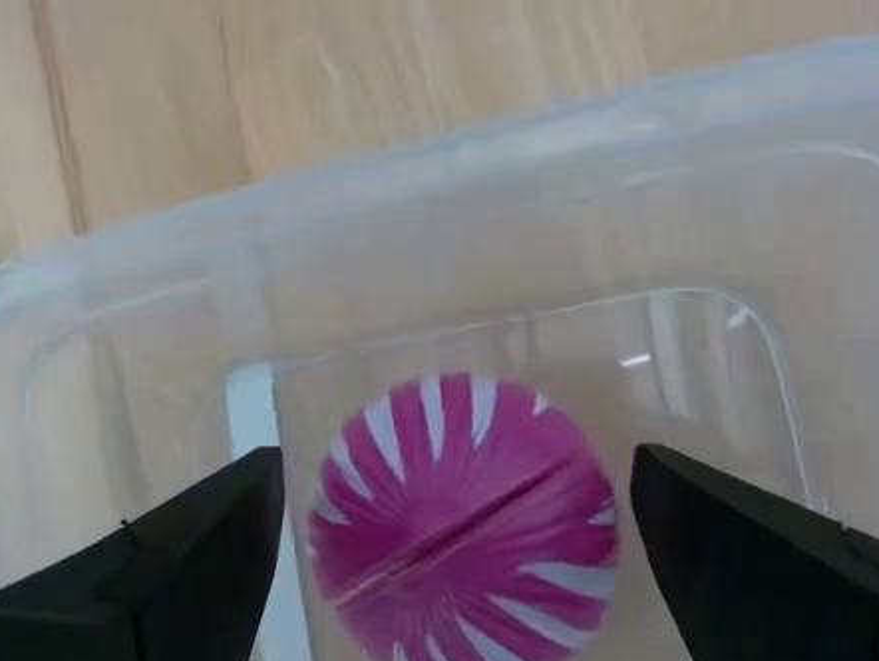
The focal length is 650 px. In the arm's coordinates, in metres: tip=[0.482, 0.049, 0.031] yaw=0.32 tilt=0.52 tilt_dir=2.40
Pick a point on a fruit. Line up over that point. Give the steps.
Fruit: pixel (462, 526)
Going straight down, the gripper lands at: (455, 472)
Error right in the picture: about 0.002 m
Error up in the picture: about -0.007 m
Picture right, in the arm's axes = (cos(yaw), sin(yaw)) = (cos(0.32), sin(0.32)) = (0.949, 0.315)
Picture up, in the arm's axes = (-sin(yaw), cos(yaw)) = (-0.315, 0.949)
Move = error right * picture right + error up * picture up = 0.002 * (0.949, 0.315) + (-0.007) * (-0.315, 0.949) = (0.004, -0.006) m
Target = tip + move = (0.482, 0.049) + (0.004, -0.006) = (0.486, 0.043) m
Length of the move = sqrt(0.004^2 + (-0.006)^2) = 0.007 m
Lined up before the move (within 0.02 m)? 0.007 < 0.02, so yes
